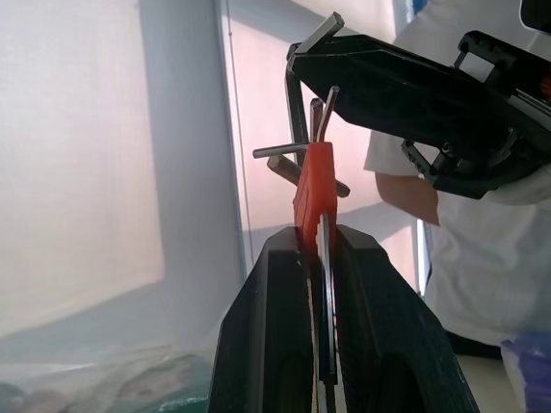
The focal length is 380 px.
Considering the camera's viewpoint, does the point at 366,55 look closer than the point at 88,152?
Yes

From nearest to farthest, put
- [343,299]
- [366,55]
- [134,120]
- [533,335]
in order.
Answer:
[343,299] < [366,55] < [533,335] < [134,120]

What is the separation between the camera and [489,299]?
23.59 inches

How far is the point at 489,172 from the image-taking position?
167mm

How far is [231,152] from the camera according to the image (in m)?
1.088

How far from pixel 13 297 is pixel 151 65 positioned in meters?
0.554

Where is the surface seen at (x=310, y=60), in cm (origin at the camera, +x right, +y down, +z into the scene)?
(1.2, -5.1, 13.3)

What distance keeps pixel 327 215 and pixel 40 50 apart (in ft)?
2.615

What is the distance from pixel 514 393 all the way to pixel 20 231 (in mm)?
808

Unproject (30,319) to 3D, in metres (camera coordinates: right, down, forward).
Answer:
(-0.440, 0.203, 0.682)

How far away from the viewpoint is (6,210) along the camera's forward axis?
65.4 cm

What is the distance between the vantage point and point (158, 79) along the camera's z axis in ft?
2.922

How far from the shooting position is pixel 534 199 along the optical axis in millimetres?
189

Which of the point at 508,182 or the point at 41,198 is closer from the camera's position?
the point at 508,182

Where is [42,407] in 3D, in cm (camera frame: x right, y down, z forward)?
(-24.0, 20.8, 39.1)

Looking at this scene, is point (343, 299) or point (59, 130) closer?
point (343, 299)

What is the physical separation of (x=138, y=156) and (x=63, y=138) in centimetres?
16.3

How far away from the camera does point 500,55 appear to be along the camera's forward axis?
0.143 metres

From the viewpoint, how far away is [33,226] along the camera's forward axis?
27.14 inches

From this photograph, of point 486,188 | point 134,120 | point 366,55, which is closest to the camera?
point 366,55

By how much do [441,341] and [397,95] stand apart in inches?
4.10

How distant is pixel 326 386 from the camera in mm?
72

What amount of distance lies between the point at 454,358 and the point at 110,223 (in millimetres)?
835
